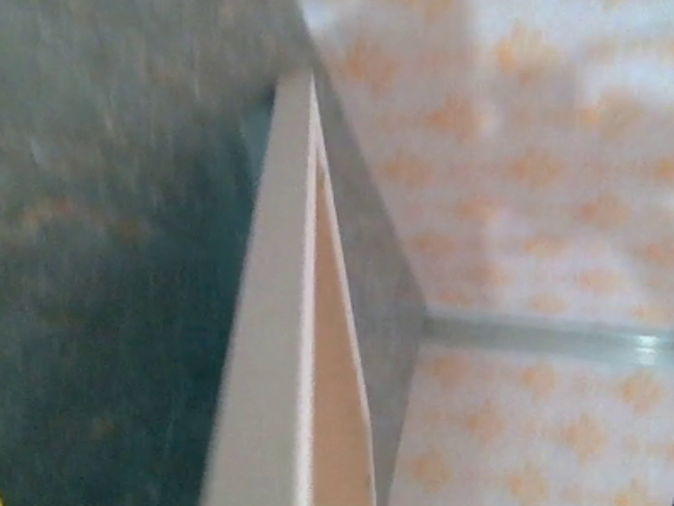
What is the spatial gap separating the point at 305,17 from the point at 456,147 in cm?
19.1

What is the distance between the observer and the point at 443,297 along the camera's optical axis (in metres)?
0.916

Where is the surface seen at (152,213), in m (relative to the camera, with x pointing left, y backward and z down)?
(0.101, -0.365, -0.021)

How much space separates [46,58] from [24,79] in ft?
0.053

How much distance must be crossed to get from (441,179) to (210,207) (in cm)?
32.5

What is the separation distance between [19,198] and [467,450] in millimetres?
732

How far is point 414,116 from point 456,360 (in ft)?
1.485

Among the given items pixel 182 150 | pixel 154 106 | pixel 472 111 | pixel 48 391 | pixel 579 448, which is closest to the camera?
pixel 48 391

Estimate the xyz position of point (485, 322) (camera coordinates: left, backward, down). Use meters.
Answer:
(-0.208, -0.938, 0.098)

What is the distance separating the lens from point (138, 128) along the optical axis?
0.351m

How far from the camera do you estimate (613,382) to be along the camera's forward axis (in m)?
0.866

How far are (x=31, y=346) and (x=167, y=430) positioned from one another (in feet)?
0.395

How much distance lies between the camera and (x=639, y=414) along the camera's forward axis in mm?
836

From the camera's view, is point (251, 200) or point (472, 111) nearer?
point (251, 200)

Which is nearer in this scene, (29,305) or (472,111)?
(29,305)

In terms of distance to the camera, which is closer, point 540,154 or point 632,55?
point 632,55

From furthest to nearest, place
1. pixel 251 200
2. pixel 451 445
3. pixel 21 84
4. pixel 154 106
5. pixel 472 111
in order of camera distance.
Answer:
1. pixel 451 445
2. pixel 472 111
3. pixel 251 200
4. pixel 154 106
5. pixel 21 84

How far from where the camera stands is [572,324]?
89.4 centimetres

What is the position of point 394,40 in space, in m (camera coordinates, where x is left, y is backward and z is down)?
(-0.045, -0.533, -0.167)

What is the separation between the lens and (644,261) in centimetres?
72.6

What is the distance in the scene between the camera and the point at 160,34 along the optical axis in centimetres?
36.4

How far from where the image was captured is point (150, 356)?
370 mm

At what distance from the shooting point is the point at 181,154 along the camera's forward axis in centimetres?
38.6
